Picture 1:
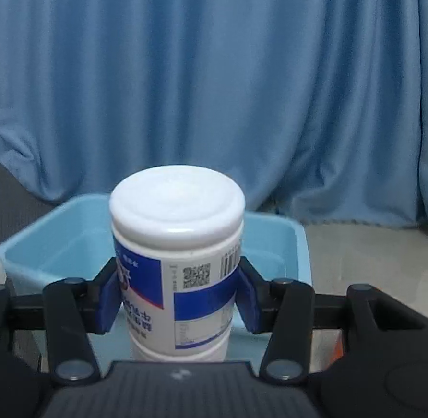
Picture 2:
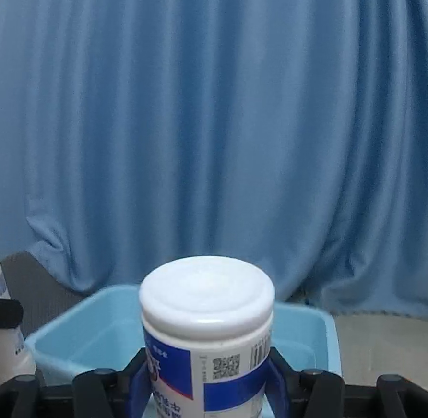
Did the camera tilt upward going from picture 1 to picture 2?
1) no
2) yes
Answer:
2
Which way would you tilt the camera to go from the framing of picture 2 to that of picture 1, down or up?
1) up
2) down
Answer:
2
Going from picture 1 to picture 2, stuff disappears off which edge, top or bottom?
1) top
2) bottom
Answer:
2
